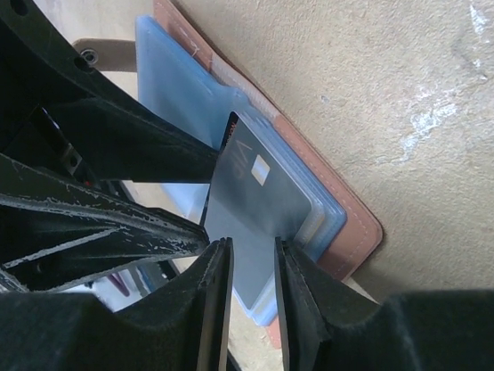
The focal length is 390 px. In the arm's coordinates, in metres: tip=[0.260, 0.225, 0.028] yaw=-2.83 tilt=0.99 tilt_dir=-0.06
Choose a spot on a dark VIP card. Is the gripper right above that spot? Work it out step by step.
Dark VIP card: at (259, 203)
Where the gripper would land: (303, 234)
Error right in the image ≈ -0.016 m
Error up in the image ≈ 0.010 m
Image right, in the arm's axes = (cos(yaw), sin(yaw)) = (cos(-2.83), sin(-2.83)) = (-0.952, -0.307)
Image up, in the arm's axes = (-sin(yaw), cos(yaw)) = (0.307, -0.952)
Move = error right * image right + error up * image up = -0.016 * (-0.952, -0.307) + 0.010 * (0.307, -0.952) = (0.018, -0.005) m
New position = tip + move = (0.260, 0.225) + (0.018, -0.005) = (0.278, 0.220) m
Length of the move = sqrt(0.018^2 + (-0.005)^2) = 0.019 m
Lined up (within 0.02 m)? 0.019 < 0.02, so yes
